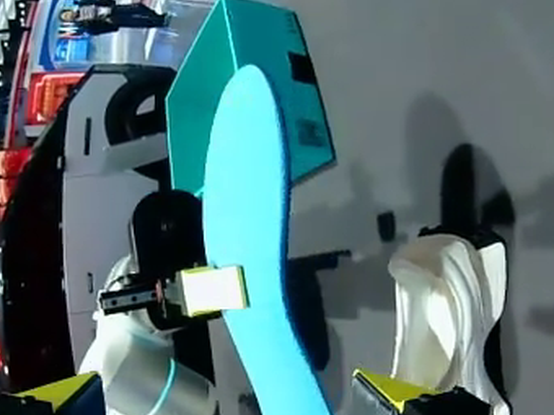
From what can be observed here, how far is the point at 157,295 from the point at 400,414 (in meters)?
0.198

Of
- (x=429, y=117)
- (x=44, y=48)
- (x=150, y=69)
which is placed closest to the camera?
(x=429, y=117)

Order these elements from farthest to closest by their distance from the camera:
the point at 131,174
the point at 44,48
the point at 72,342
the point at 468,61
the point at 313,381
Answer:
the point at 44,48 → the point at 131,174 → the point at 72,342 → the point at 468,61 → the point at 313,381

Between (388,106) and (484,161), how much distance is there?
14.9cm

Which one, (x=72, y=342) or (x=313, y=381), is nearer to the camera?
(x=313, y=381)

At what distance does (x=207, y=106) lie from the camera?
841 millimetres

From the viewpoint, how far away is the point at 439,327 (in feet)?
0.876

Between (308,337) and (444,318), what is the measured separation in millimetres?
335

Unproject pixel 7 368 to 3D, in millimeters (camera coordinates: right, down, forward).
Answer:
(-1999, 1160, 1789)

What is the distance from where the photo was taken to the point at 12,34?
5.229 m

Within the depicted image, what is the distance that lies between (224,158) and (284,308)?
0.311 ft

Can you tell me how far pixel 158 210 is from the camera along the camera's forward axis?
0.878 feet

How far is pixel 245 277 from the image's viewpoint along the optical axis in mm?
171

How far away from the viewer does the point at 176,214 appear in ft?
0.896

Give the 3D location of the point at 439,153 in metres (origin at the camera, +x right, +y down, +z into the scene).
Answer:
(0.181, -0.064, 0.354)

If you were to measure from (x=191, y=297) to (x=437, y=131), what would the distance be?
316 mm

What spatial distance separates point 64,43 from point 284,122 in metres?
8.111

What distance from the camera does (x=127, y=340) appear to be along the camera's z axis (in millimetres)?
353

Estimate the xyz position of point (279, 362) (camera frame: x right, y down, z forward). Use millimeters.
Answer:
(3, 77, 161)

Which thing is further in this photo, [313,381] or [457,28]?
[457,28]

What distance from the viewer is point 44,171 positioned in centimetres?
224.3

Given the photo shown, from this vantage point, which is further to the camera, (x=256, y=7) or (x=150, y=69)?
(x=150, y=69)

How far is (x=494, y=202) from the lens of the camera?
29.5 cm
